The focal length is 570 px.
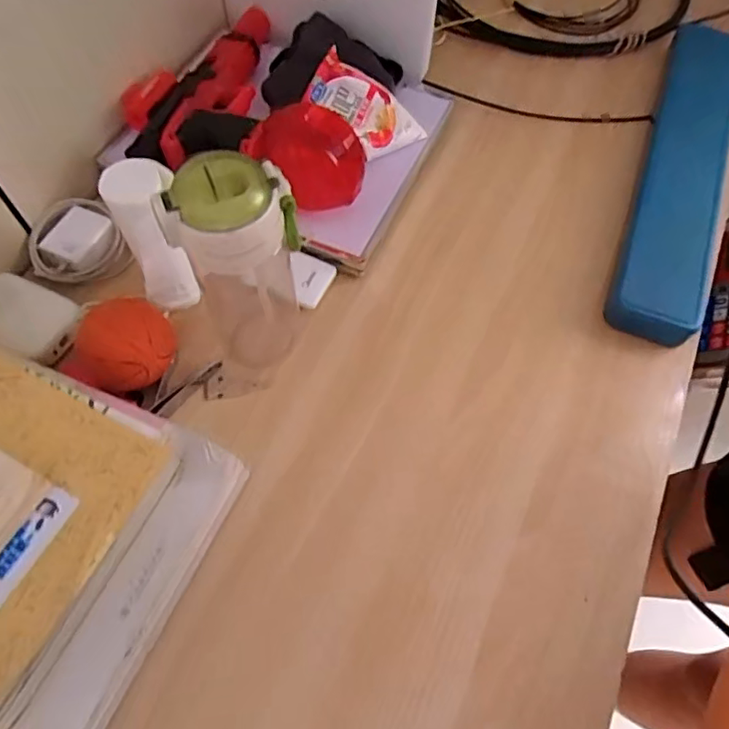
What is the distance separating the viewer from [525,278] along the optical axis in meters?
0.56

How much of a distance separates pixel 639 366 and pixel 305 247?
32.5cm

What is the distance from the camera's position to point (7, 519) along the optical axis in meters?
0.34

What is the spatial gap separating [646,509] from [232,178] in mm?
397

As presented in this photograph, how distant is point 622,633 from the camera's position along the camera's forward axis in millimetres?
408

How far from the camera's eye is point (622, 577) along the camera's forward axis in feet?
1.40

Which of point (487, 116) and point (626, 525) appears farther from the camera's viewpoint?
point (487, 116)

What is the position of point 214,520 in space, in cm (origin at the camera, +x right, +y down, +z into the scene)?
(-10.9, 11.3, 41.0)

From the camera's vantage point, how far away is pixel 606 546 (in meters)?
0.44

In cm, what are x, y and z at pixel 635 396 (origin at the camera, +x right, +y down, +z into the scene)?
(23.6, 2.8, 49.4)

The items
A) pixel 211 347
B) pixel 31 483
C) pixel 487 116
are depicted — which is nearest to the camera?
pixel 31 483

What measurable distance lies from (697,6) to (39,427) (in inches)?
36.48

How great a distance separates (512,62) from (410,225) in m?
0.29

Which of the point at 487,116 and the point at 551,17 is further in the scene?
the point at 551,17

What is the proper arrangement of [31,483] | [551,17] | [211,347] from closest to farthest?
[31,483], [211,347], [551,17]

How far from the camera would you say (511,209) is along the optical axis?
610mm

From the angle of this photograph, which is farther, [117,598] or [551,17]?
[551,17]

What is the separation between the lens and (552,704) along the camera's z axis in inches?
15.33

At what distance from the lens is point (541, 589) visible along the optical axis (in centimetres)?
42.8

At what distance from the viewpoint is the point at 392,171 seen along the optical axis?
1.929 feet

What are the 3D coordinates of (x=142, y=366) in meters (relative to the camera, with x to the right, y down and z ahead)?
(-0.172, 0.001, 0.438)

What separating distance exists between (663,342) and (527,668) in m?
0.31

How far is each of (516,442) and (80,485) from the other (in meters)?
0.33
